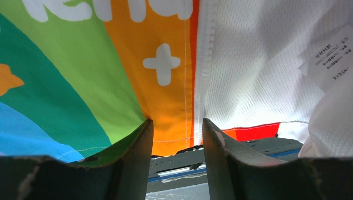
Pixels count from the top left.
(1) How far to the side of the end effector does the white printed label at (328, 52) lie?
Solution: right: 3.6 in
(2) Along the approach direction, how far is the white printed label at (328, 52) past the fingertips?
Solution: about 0.4 in
